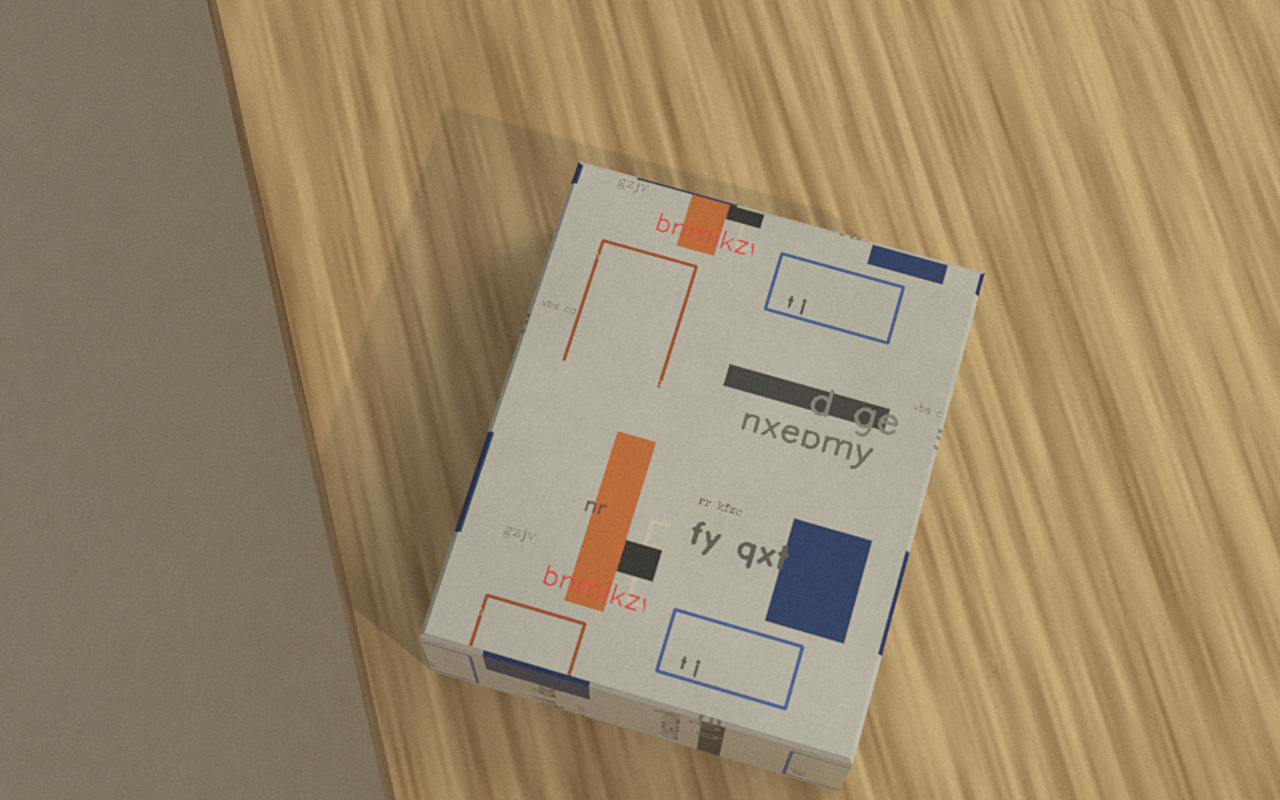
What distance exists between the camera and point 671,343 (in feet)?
1.335

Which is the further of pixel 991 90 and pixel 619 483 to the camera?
pixel 991 90

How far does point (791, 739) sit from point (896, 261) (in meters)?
0.088

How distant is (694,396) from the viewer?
0.404 m

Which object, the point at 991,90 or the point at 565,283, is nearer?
the point at 565,283

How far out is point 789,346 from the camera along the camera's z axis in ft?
1.334

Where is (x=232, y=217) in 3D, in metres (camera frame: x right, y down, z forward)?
(-0.209, -0.093, 1.186)

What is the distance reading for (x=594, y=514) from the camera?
39.7cm

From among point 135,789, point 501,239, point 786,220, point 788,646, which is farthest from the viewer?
point 135,789

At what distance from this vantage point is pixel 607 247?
41.3 cm

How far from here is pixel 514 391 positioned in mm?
404

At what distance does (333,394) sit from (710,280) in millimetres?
77

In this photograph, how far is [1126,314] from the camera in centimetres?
44.0

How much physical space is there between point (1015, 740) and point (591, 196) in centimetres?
12.4

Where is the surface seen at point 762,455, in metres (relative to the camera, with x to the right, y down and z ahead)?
(0.021, 0.010, 0.400)

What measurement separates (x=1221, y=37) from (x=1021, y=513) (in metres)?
0.108

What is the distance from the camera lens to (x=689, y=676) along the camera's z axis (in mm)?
388
